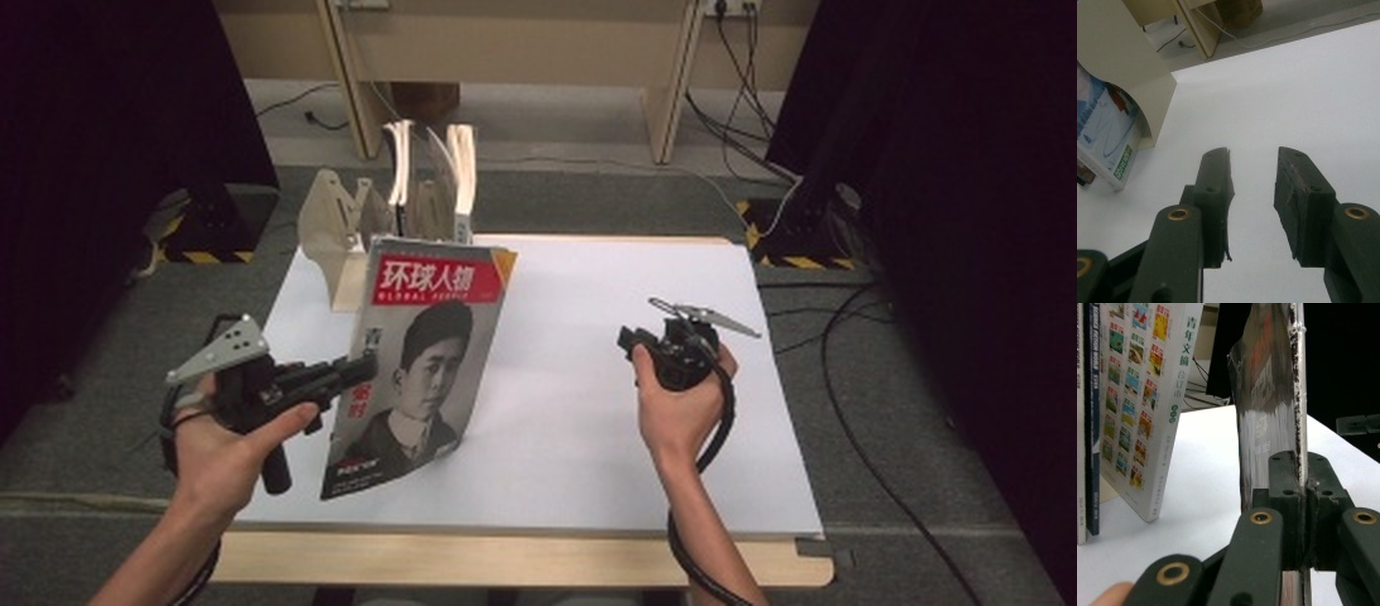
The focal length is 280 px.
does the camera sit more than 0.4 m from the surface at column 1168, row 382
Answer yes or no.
No.
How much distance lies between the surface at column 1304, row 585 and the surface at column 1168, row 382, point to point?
approx 0.236 m
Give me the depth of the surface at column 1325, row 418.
It's roughly 1.331 m from the lens.
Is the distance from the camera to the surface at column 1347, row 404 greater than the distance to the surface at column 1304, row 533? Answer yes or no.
Yes.
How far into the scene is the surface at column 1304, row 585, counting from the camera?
0.081 m or so.
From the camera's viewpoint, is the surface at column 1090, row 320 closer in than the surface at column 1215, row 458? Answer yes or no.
Yes.
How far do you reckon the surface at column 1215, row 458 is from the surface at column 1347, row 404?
Around 0.964 m, point to point.
